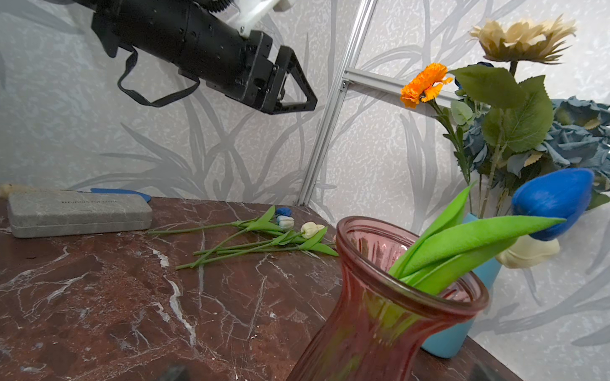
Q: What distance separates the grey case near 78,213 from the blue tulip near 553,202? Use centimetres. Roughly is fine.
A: about 54 centimetres
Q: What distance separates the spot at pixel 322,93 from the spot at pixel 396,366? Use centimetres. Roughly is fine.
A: about 80 centimetres
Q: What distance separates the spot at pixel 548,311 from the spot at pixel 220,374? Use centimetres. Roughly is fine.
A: about 56 centimetres
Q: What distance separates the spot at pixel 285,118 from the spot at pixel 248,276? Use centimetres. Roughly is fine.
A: about 49 centimetres
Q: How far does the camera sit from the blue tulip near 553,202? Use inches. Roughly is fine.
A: about 6 inches
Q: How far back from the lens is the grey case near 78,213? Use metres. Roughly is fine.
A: about 0.43 metres
